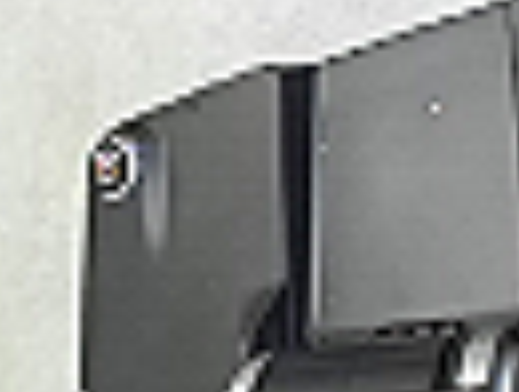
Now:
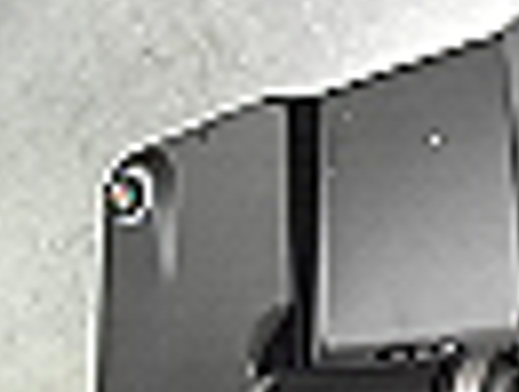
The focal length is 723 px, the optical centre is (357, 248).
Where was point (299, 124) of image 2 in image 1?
[293, 93]
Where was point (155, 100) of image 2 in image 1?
[139, 71]
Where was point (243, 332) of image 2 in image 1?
[234, 310]
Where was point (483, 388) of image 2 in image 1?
[491, 364]
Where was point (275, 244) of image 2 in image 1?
[268, 218]
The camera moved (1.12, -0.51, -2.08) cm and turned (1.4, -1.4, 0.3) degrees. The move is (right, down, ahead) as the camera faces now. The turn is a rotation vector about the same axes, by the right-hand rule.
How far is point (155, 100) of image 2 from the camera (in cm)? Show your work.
Same point in image 1: (139, 71)
Lens distortion: small
With the camera's turn undone = (139, 71) rotated by (-1.4, 1.4, -0.3) degrees = (158, 92)
Disparity in y = 92 − 100 = -8 px, too small to triangulate
Estimated depth ≈ 100.9 cm
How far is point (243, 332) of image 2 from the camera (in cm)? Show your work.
Same point in image 1: (234, 310)
Lens distortion: small
With the camera's turn undone = (234, 310) rotated by (-1.4, 1.4, -0.3) degrees = (252, 328)
Disparity in x = 252 − 243 = 9 px, too small to triangulate
Estimated depth ≈ 59.0 cm
